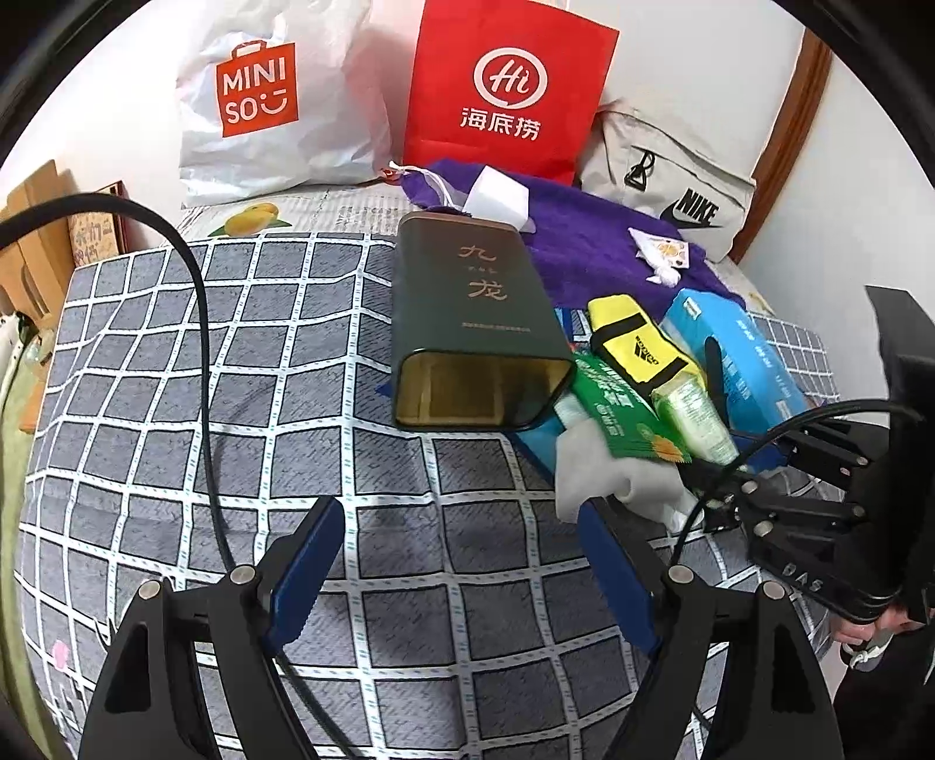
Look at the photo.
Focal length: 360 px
### the dark green box at [482, 355], width
Roughly is fine. Say it as you would aloud.
Eight centimetres.

### Tell me how far into the scene the yellow pouch at [628, 339] sits, measured from the camera. Roughly is fine. Say it as you would aloud.
Twenty-three centimetres.

### Who's farther from the camera here, the grey Nike bag at [644, 162] or the white Miniso bag at [277, 130]?
The grey Nike bag.

